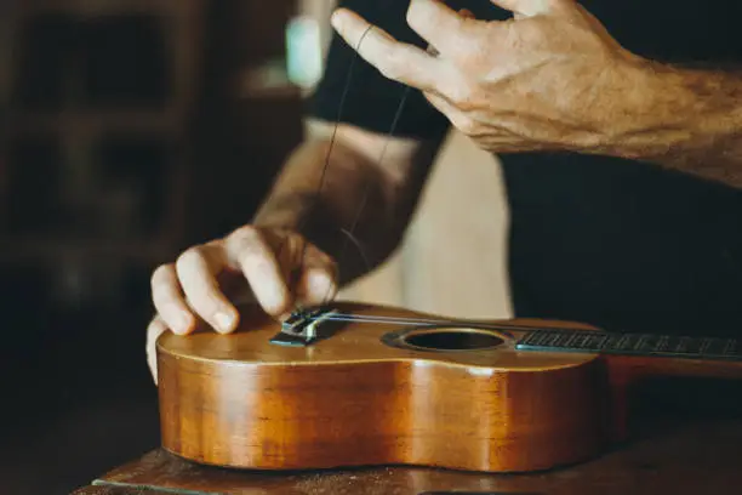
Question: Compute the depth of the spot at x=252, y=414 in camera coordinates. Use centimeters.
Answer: 76.0 cm

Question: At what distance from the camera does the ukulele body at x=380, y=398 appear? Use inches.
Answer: 30.0 in

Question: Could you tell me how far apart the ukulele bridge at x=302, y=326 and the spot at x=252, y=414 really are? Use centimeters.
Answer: 7.3 cm

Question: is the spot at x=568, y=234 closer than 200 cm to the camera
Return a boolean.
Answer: true

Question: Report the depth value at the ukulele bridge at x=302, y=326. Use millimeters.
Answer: 814 mm

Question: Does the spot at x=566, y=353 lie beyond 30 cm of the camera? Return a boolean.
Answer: true

